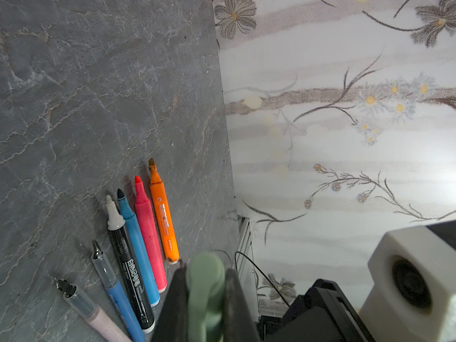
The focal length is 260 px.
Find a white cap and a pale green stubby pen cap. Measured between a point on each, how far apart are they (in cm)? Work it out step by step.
White cap: pixel (115, 222), depth ~ 21.3 cm
Pale green stubby pen cap: pixel (206, 271), depth ~ 8.0 cm
Offset across the image ~ 8.0 cm
Depth offset = 21.3 - 8.0 = 13.3 cm
Straight-line distance = sqrt(offset across the image**2 + depth offset**2) = sqrt(8.0**2 + 13.3**2) = 15.5 cm
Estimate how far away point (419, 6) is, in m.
0.512
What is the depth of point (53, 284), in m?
0.167
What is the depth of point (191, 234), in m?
0.375
